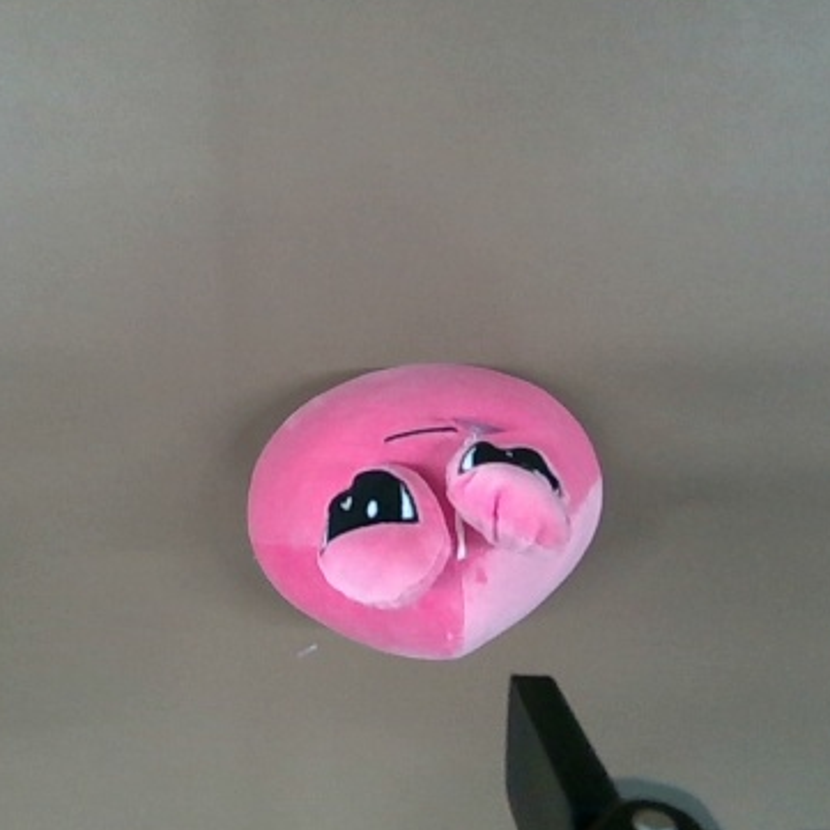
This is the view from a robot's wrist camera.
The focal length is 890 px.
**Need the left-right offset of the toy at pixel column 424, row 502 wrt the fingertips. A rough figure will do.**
right 6 centimeters

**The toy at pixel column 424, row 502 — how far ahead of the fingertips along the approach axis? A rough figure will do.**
21 centimeters

